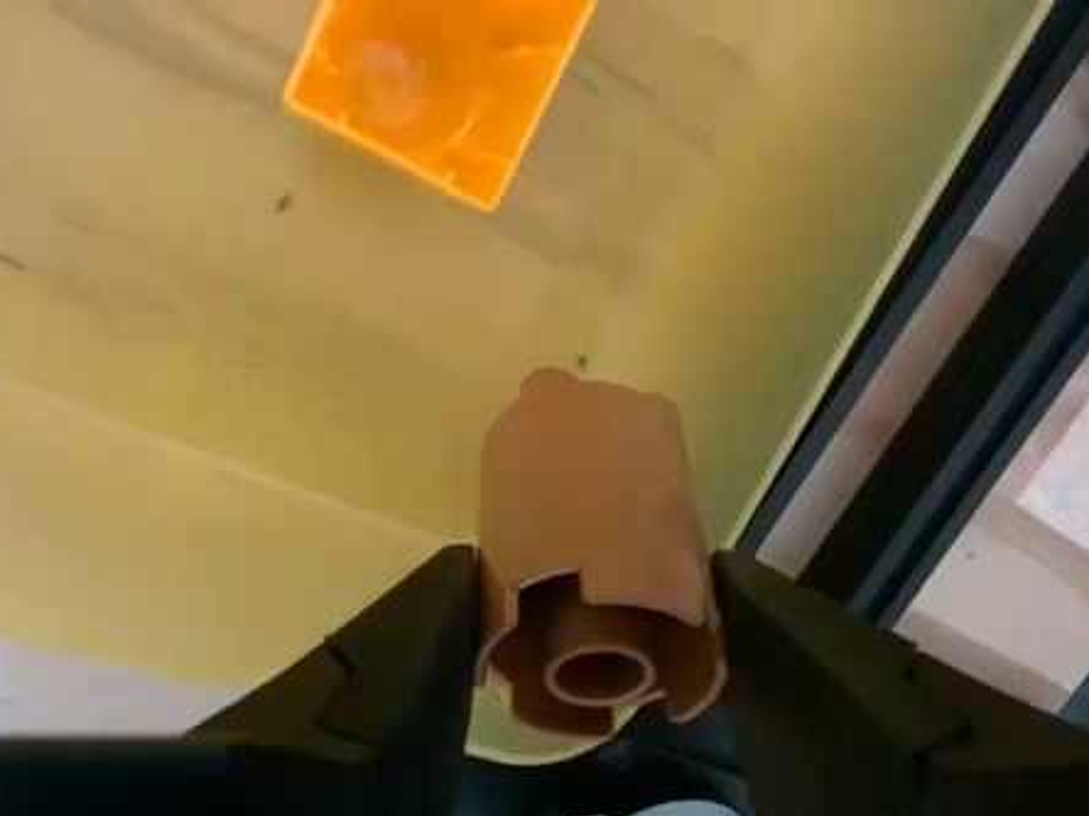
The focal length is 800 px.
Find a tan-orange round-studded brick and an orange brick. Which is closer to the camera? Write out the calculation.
Tan-orange round-studded brick: pixel (589, 501), depth ≈ 9.9 cm
Orange brick: pixel (435, 89), depth ≈ 15.5 cm
Compare the depths: 9.9 < 15.5
Closer: tan-orange round-studded brick
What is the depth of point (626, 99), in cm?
17.1
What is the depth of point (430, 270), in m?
0.170
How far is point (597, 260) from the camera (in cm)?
18.0
